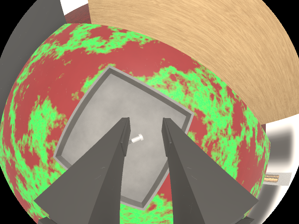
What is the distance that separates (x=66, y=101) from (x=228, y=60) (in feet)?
2.18

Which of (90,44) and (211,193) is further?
(90,44)

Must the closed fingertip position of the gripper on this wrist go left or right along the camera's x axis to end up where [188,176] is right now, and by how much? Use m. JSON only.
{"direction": "right", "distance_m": 0.021}

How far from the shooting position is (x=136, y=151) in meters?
0.17

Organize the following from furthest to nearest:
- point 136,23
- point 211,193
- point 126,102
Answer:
1. point 136,23
2. point 126,102
3. point 211,193

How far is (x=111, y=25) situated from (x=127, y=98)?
1.954 ft

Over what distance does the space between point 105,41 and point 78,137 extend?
0.27 m

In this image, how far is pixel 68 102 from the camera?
0.545ft

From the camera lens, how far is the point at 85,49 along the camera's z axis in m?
0.21

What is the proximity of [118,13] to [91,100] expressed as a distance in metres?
0.54

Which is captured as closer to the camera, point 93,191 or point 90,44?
point 93,191

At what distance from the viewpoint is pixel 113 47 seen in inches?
8.76

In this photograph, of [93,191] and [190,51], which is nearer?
[93,191]

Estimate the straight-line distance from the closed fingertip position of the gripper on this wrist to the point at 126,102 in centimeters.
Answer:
10.4

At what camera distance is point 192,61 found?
0.27 metres

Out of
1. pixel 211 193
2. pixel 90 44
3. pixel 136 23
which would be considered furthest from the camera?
pixel 136 23

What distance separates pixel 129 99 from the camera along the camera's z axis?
192mm

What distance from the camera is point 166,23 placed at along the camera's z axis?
1.079 ft

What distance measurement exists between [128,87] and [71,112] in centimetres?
13.5

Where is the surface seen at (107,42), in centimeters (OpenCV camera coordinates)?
(-12.5, -20.8, 22.5)

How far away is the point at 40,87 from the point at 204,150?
477mm

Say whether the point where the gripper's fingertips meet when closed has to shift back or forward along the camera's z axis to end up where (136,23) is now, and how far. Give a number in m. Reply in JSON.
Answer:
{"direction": "forward", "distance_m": 0.279}

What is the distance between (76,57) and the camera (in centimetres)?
19.4

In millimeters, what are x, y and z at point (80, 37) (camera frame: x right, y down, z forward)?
(-243, -261, 214)

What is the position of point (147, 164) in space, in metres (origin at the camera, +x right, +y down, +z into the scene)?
(-0.004, 0.100, 0.167)

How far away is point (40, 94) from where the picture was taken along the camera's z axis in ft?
0.49

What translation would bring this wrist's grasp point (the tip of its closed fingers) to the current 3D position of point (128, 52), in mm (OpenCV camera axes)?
(-52, -169, 127)
